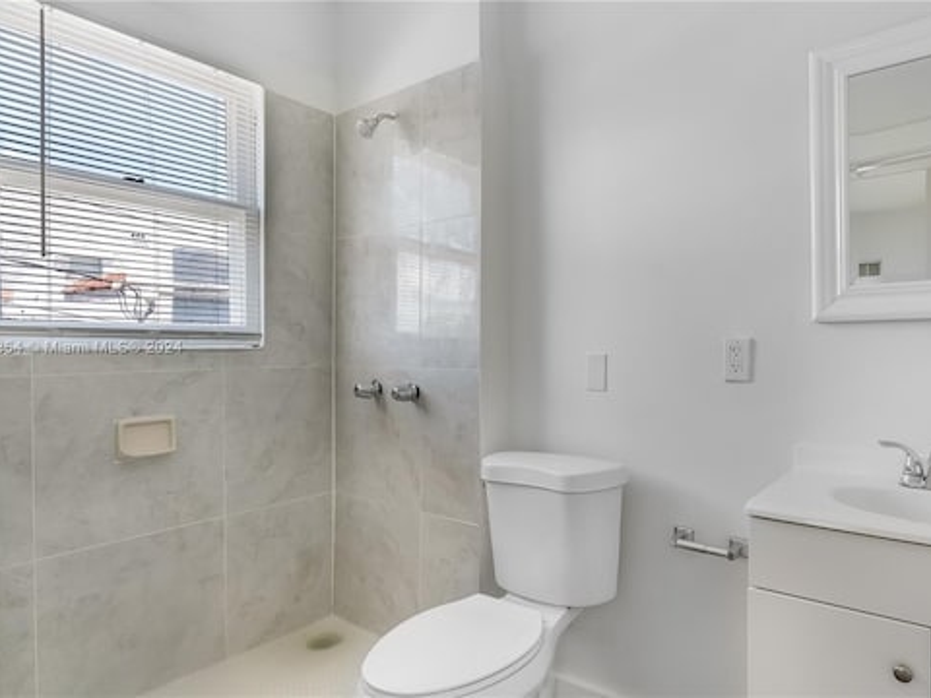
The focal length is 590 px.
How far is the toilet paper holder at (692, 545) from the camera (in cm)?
154.3
